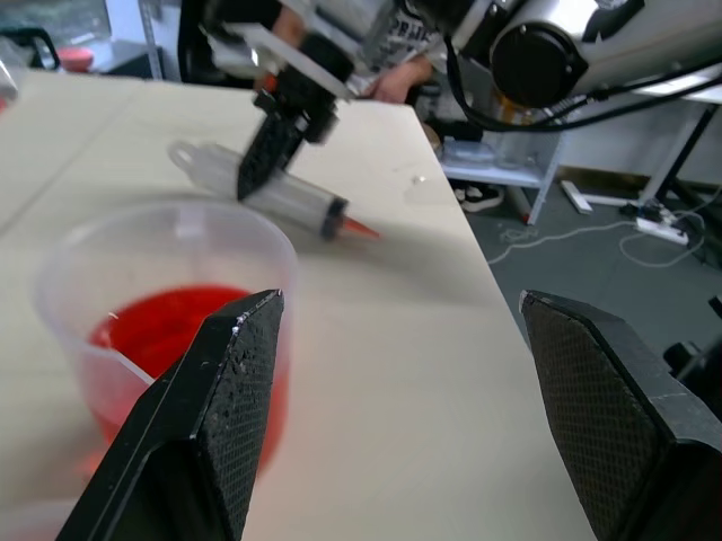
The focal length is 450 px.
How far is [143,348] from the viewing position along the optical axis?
20.3 centimetres

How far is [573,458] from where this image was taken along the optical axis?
7.7 centimetres

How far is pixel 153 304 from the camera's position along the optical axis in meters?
0.21

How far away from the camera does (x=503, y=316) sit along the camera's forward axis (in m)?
0.33

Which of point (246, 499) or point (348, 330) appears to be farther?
point (348, 330)

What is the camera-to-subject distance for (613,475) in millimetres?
67

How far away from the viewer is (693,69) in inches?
10.60

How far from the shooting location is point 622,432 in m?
0.07

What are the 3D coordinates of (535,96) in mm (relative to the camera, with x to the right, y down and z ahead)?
(118, -119, 298)

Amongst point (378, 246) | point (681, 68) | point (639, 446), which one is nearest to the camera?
point (639, 446)

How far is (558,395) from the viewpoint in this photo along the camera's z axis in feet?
0.28

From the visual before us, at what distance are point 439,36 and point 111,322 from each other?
0.29 metres

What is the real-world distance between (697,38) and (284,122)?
10.35 inches

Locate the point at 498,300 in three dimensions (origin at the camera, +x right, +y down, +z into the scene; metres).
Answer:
(0.106, 0.022, 0.342)

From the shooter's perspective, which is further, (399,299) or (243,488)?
(399,299)

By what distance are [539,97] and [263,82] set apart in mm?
198

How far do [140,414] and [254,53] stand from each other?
1.033ft

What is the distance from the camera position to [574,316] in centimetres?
8.1

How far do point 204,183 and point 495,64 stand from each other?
0.25m

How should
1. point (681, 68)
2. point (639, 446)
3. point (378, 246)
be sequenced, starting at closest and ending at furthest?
point (639, 446) → point (681, 68) → point (378, 246)

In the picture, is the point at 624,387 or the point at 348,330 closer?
the point at 624,387

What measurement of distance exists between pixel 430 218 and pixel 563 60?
0.18m

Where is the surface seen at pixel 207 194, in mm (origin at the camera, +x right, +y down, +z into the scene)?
(-134, -69, 394)
